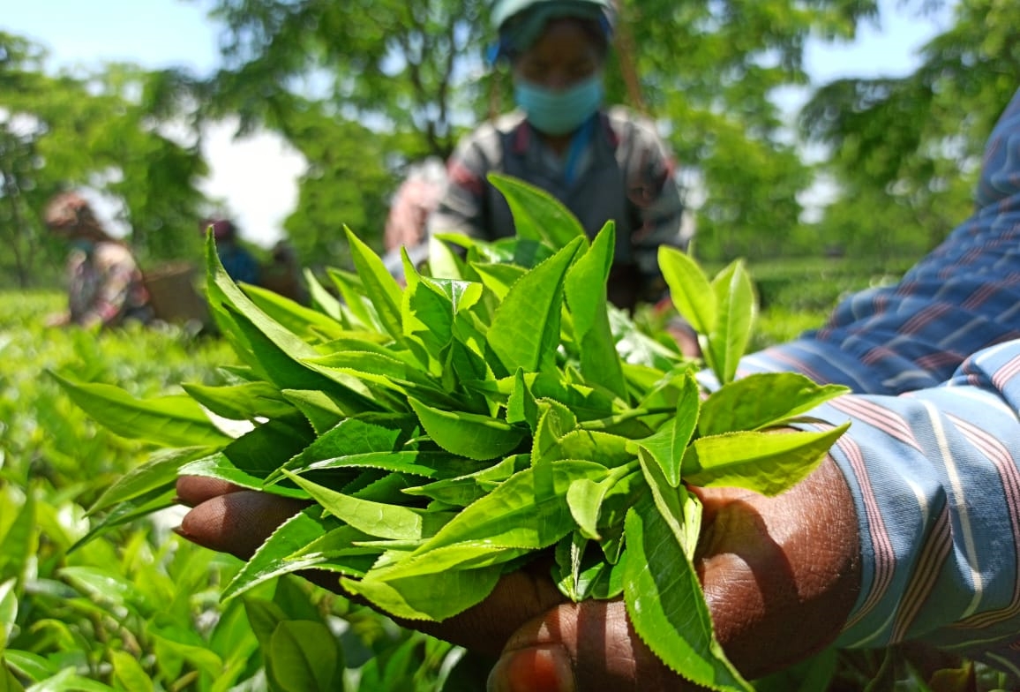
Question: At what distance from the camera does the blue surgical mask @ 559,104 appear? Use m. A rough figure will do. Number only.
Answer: 1.7

